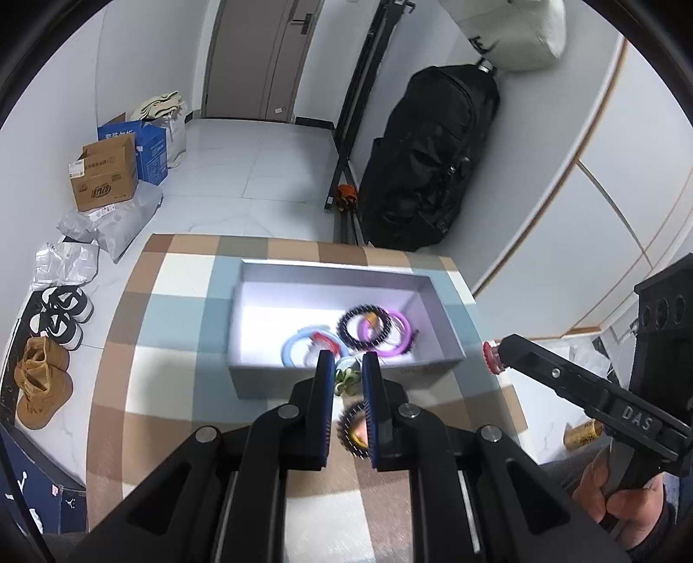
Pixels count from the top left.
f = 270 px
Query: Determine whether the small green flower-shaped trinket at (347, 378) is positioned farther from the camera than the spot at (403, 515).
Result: nope
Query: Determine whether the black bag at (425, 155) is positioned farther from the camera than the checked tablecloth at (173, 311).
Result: yep
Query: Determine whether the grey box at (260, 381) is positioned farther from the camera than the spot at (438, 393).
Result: nope
